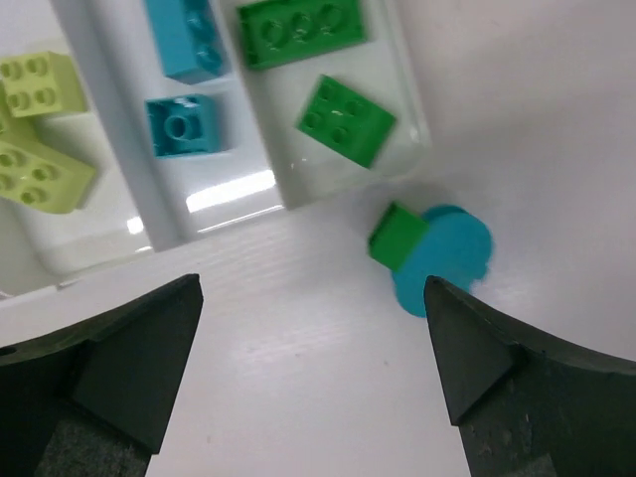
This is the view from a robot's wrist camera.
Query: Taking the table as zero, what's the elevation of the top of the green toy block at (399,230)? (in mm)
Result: Approximately 31 mm.
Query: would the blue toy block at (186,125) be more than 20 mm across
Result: Yes.
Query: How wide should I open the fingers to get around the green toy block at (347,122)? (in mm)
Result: Approximately 32 mm.
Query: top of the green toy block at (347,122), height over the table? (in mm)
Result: Approximately 24 mm.
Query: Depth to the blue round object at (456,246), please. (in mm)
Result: Approximately 205 mm.
